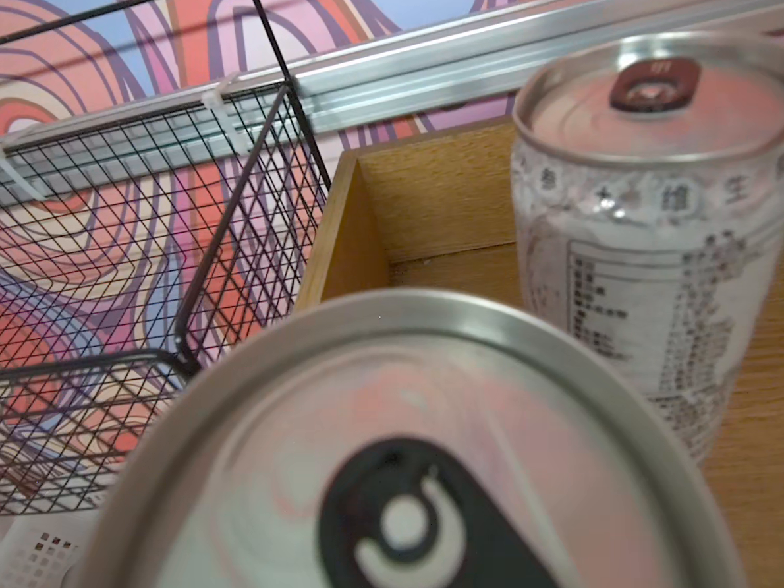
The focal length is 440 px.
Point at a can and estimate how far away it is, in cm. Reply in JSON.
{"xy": [663, 152], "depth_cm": 7.7}
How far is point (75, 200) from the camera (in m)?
0.32
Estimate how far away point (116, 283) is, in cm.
37.2
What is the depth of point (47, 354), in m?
0.43
